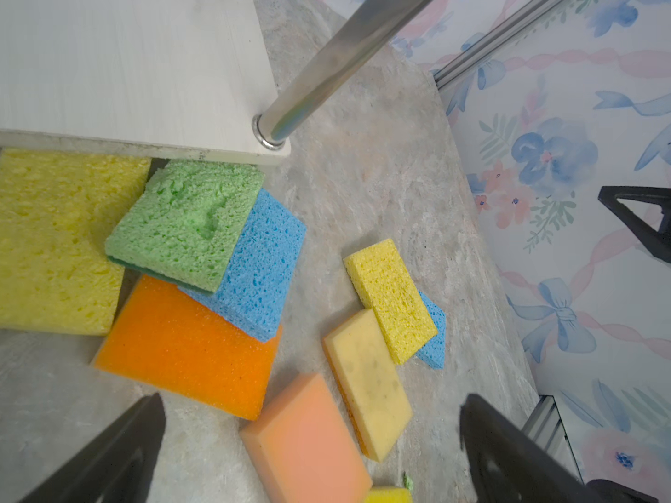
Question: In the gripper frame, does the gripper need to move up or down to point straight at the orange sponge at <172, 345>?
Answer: down

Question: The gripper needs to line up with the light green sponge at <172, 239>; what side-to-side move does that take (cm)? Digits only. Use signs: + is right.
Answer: -8.7

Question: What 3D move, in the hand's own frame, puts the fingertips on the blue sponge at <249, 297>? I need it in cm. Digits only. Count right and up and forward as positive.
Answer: [-4.4, -5.5, 12.6]

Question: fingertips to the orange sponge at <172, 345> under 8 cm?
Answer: No

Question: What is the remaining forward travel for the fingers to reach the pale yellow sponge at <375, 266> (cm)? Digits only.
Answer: 24.7

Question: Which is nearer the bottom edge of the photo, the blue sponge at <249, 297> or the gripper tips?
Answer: The gripper tips

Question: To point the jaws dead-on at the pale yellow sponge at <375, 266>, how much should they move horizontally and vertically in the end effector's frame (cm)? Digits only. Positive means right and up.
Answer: [7.9, -10.6]

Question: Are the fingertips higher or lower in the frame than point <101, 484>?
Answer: Higher

